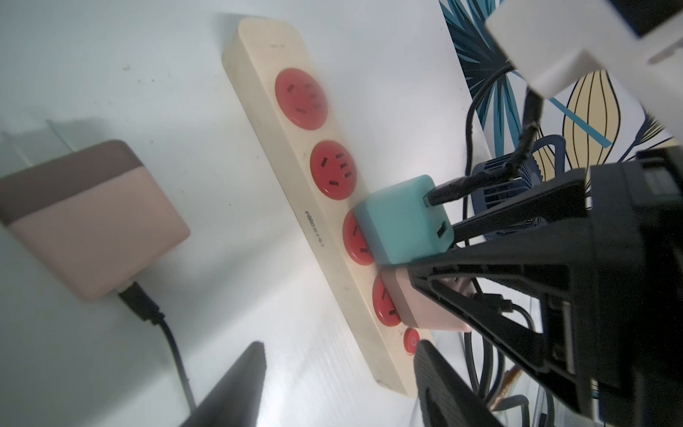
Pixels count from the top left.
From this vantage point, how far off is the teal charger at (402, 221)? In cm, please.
The depth is 13.6cm.
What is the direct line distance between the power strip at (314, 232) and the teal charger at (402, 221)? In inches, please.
Approximately 2.2in.
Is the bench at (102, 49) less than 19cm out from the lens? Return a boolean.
true
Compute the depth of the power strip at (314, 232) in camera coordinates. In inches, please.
I'd estimate 6.2in.
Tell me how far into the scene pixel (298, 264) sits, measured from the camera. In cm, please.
The camera is 16.2cm from pixel (298, 264).
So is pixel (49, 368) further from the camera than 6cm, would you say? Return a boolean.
true
